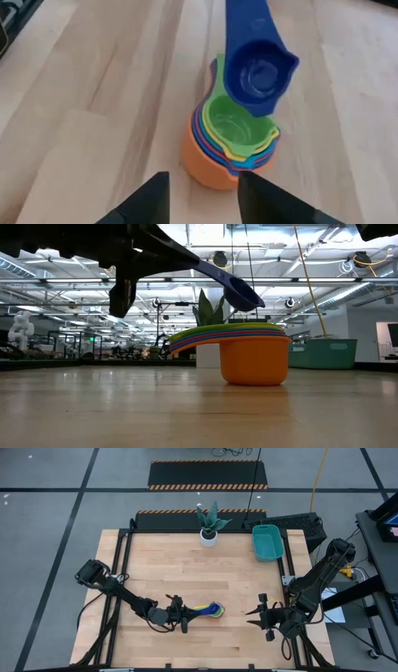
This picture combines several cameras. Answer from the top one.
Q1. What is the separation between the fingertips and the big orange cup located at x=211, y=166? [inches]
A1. 6.0

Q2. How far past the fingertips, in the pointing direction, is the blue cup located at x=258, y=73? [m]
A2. 0.139

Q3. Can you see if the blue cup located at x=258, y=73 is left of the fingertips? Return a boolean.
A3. False

